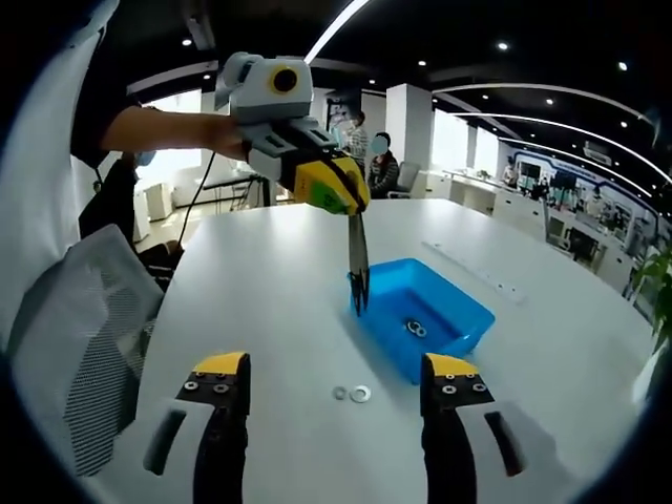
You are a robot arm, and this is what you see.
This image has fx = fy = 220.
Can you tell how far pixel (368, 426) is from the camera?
About 152 mm.

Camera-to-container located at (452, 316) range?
About 264 mm.

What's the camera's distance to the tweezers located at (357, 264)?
About 162 mm.

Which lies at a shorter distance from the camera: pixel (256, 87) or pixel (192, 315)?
Pixel (256, 87).

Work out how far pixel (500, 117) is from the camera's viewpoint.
About 3539 mm.

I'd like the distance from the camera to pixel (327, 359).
About 224 mm.

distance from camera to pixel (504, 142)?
About 4349 mm.

